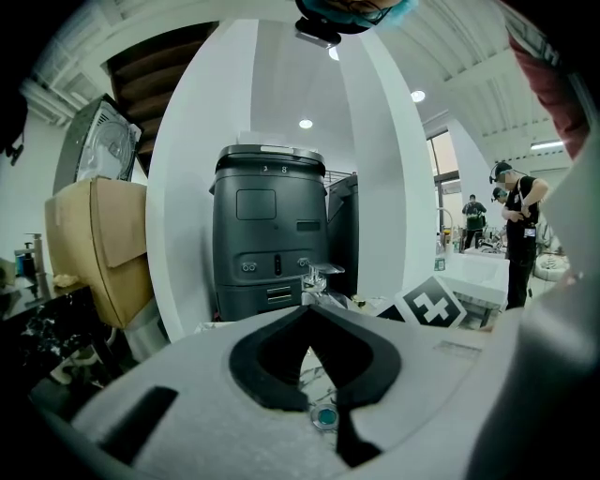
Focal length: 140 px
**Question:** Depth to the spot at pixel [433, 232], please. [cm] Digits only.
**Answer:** 41.6

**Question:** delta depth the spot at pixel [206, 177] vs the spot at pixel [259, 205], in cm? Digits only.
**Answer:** 17.5

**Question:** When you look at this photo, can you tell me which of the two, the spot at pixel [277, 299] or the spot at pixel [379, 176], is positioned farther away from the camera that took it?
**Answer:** spot at pixel [277, 299]

